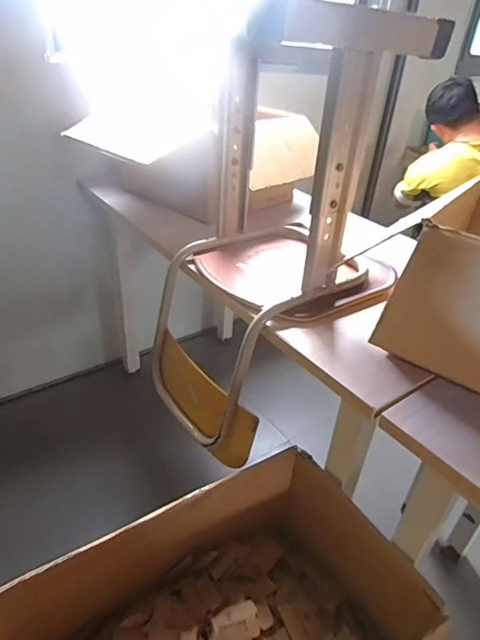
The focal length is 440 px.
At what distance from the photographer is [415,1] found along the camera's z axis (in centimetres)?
181.5

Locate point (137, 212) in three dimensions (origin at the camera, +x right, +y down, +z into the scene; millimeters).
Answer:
(-269, -281, 1179)

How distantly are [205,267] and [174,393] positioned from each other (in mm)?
301

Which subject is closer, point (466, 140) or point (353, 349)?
point (353, 349)

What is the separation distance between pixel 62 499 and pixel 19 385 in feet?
1.51

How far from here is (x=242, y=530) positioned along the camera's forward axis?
0.97m

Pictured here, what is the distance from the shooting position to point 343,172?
28.21 inches

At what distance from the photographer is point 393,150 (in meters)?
2.06

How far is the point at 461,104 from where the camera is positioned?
158.9cm

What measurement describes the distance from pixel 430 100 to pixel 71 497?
6.613ft

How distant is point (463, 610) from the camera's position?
1076mm

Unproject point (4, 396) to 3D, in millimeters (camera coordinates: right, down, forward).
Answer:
(-891, 291, 1703)

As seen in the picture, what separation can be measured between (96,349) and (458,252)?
146.5 centimetres

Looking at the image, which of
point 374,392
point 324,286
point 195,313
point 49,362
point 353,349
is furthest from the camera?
point 195,313

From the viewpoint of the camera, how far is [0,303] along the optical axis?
1637 millimetres

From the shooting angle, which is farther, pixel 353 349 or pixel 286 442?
pixel 286 442

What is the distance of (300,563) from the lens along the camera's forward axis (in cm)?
91.0

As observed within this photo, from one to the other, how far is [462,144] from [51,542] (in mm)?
2066

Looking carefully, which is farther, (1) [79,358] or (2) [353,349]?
(1) [79,358]

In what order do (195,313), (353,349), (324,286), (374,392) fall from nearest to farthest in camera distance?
(374,392)
(353,349)
(324,286)
(195,313)

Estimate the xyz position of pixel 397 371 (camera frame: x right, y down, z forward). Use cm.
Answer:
(24.0, 7.8, 66.8)

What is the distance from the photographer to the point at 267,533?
0.97 metres

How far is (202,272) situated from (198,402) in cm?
28.4
